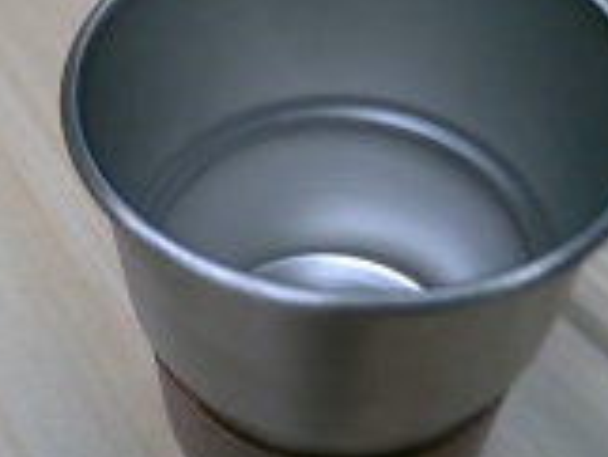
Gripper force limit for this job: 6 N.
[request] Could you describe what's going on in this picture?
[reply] A silver metal cup with a rounded rim and a brown band around its lower part is seen up close from above. It appears empty, with a ridge running around the inside and a shiny bottom. It sits on a pale surface that looks like wood grain.
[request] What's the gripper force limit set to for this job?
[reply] The gripper force limit is set to 6 N.
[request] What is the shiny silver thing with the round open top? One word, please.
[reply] Cup
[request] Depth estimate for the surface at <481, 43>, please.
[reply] 14.2 centimeters
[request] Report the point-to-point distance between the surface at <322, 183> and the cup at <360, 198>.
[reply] 0.9 centimeters
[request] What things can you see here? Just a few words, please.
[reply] Metal cup, brown band, light wood-look surface
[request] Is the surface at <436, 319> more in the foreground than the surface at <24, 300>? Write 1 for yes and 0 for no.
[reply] 1
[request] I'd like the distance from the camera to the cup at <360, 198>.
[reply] 17.6 centimeters
